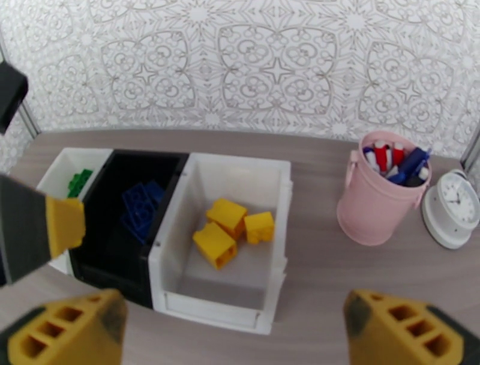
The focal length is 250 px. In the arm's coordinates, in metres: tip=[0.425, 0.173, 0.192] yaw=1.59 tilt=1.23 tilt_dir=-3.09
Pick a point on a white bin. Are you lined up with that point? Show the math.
White bin: at (236, 297)
Where the gripper would land, going straight down: (256, 347)
Offset right in the picture ≈ -0.021 m
Offset up in the picture ≈ 0.060 m
Picture right, in the arm's axes = (cos(yaw), sin(yaw)) = (cos(1.59), sin(1.59)) = (-0.019, 1.000)
Picture up, in the arm's axes = (-sin(yaw), cos(yaw)) = (-1.000, -0.019)
Move = offset right × picture right + offset up × picture up = -0.021 × (-0.019, 1.000) + 0.060 × (-1.000, -0.019) = (-0.060, -0.022) m
Goal = tip + move = (0.425, 0.173) + (-0.060, -0.022) = (0.365, 0.151) m
Length of the move = √((-0.060)² + (-0.022)²) = 0.064 m
Lined up (within 0.02 m)? 0.064 ≥ 0.02, so no
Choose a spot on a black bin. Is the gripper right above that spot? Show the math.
Black bin: at (110, 259)
Where the gripper would land, going straight down: (256, 347)
Offset right in the picture ≈ -0.189 m
Offset up in the picture ≈ 0.104 m
Picture right, in the arm's axes = (cos(yaw), sin(yaw)) = (cos(1.59), sin(1.59)) = (-0.019, 1.000)
Picture up, in the arm's axes = (-sin(yaw), cos(yaw)) = (-1.000, -0.019)
Move = offset right × picture right + offset up × picture up = -0.189 × (-0.019, 1.000) + 0.104 × (-1.000, -0.019) = (-0.100, -0.191) m
Goal = tip + move = (0.425, 0.173) + (-0.100, -0.191) = (0.325, -0.018) m
Length of the move = √((-0.100)² + (-0.191)²) = 0.216 m
Lined up (within 0.02 m)? 0.216 ≥ 0.02, so no
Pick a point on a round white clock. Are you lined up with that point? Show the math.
Round white clock: at (446, 220)
Where the gripper would land, going straight down: (256, 347)
Offset right in the picture ≈ 0.279 m
Offset up in the picture ≈ 0.108 m
Picture right, in the arm's axes = (cos(yaw), sin(yaw)) = (cos(1.59), sin(1.59)) = (-0.019, 1.000)
Picture up, in the arm's axes = (-sin(yaw), cos(yaw)) = (-1.000, -0.019)
Move = offset right × picture right + offset up × picture up = 0.279 × (-0.019, 1.000) + 0.108 × (-1.000, -0.019) = (-0.113, 0.277) m
Goal = tip + move = (0.425, 0.173) + (-0.113, 0.277) = (0.312, 0.450) m
Length of the move = √((-0.113)² + 0.277²) = 0.299 m
Lined up (within 0.02 m)? 0.299 ≥ 0.02, so no
